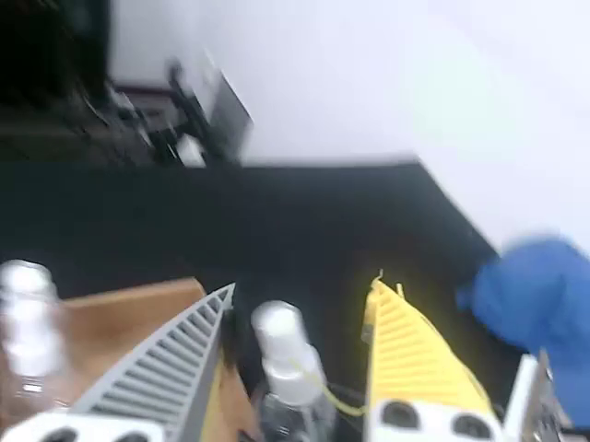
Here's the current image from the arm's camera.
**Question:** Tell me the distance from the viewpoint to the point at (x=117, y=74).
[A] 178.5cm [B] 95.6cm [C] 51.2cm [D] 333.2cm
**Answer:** [A] 178.5cm

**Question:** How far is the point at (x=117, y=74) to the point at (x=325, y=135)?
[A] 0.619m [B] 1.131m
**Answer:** [B] 1.131m

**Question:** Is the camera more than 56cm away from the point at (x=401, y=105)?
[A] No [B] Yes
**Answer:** [B] Yes

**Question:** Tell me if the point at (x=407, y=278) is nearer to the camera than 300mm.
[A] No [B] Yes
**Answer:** [A] No

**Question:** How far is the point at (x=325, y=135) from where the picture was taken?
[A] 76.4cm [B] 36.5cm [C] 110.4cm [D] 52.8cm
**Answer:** [C] 110.4cm

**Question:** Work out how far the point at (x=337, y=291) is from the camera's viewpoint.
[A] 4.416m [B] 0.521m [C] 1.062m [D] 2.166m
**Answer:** [B] 0.521m

